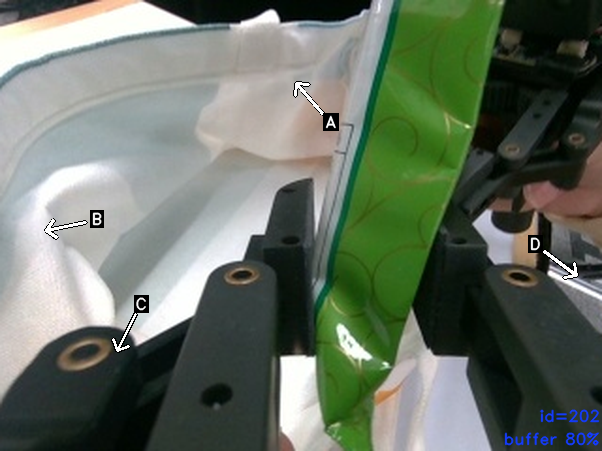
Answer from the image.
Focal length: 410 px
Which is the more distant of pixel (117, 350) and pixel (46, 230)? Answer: Pixel (46, 230)
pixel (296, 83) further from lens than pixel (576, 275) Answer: No
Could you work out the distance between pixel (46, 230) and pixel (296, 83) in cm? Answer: About 17.3 centimeters
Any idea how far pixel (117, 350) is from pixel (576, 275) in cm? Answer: About 137.6 centimeters
